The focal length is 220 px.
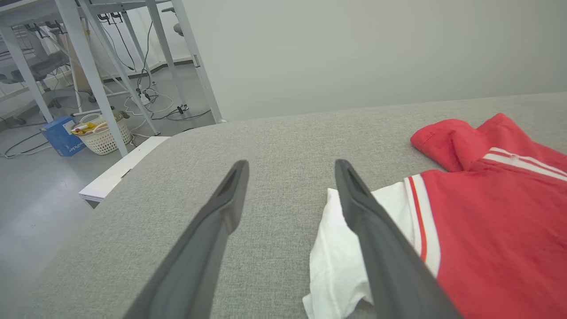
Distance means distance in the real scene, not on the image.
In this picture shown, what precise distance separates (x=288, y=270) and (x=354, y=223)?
12.8 cm

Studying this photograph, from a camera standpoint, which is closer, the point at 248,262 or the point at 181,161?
the point at 248,262

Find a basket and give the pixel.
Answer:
[104, 135]

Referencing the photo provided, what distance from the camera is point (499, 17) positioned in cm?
47.5

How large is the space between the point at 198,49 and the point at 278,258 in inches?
24.15

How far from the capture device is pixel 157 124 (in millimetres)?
1441

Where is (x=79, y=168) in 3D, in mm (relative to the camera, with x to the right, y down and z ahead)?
(-1096, 87, 1130)

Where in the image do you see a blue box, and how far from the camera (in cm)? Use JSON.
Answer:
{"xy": [60, 137], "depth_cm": 118.4}

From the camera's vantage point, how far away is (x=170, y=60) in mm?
1377

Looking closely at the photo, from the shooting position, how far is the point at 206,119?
139.3cm

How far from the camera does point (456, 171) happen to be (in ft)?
0.737

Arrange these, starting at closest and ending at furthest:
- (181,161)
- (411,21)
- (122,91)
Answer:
(181,161) < (411,21) < (122,91)

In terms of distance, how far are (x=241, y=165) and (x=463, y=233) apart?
0.176m

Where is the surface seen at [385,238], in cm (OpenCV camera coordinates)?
(3.2, 2.7, 6.6)

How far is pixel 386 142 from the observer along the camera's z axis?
29.8 centimetres

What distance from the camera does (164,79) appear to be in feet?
8.085

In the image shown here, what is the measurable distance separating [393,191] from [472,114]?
24.0 centimetres

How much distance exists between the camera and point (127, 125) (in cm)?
148.7

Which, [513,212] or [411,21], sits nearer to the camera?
[513,212]
